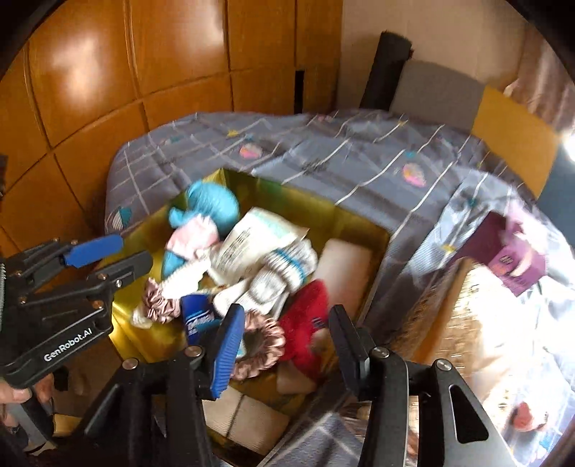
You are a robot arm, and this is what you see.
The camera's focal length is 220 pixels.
Query: What's the depth of pixel 393,209 in this frame?
[A] 8.6 inches [B] 28.5 inches [C] 19.1 inches [D] 12.8 inches
Result: [D] 12.8 inches
Query: Please compare the blue yarn skein located at 211,201 and pixel 264,322 and say which is nearer to the camera.
[A] the blue yarn skein located at 211,201 [B] pixel 264,322
Result: [B] pixel 264,322
Query: Of pixel 348,70 and the gold box located at 286,190, which has the smaller depth?
[A] pixel 348,70 [B] the gold box located at 286,190
Result: [B] the gold box located at 286,190
Query: What depth would a depth sensor at the camera report for pixel 128,330?
[A] 8.0 inches [B] 17.3 inches
Result: [A] 8.0 inches
Query: How much farther from the viewer is pixel 157,126 than pixel 300,193?
[A] 31.1 inches [B] 21.0 inches [C] 14.2 inches [D] 9.6 inches
Result: [C] 14.2 inches
Query: What's the depth of pixel 415,294 in this frame?
[A] 6.5 inches [B] 13.5 inches [C] 4.6 inches [D] 9.4 inches
Result: [D] 9.4 inches
